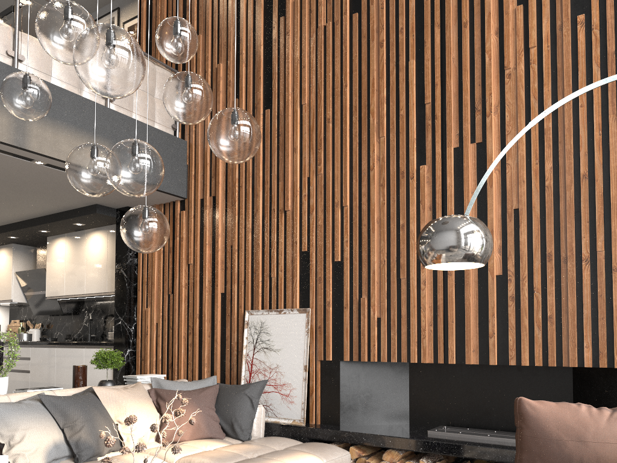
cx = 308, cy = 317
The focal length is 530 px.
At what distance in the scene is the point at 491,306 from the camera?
3.71 m

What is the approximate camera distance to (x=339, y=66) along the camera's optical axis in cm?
451

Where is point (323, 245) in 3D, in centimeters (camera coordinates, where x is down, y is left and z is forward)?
(-62, -13, 455)

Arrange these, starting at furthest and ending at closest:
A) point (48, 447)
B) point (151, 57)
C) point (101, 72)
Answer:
point (151, 57), point (48, 447), point (101, 72)

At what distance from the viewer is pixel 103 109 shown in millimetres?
4670

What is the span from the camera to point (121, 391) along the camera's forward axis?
3.97 meters

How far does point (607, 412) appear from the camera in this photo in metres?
2.50

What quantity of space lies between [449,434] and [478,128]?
226 centimetres

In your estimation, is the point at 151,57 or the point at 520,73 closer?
the point at 520,73

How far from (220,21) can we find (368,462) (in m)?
4.49

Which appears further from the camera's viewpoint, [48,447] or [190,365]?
[190,365]

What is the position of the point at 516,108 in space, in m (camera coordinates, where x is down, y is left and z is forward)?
(-1.47, -1.46, 3.70)

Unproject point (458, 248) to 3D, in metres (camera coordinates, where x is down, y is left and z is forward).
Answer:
(-0.28, -0.61, 2.13)

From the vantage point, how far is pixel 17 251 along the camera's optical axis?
756cm

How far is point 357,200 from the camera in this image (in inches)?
172

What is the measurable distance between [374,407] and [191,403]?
1.52 meters

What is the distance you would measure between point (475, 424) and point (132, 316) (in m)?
3.76

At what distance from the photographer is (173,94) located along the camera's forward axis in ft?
7.91

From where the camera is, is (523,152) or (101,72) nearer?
(101,72)

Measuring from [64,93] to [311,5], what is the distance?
227 centimetres

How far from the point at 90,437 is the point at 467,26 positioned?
3.97 meters

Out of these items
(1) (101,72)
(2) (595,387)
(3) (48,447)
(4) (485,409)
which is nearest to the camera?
(1) (101,72)

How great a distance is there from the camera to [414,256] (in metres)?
4.06
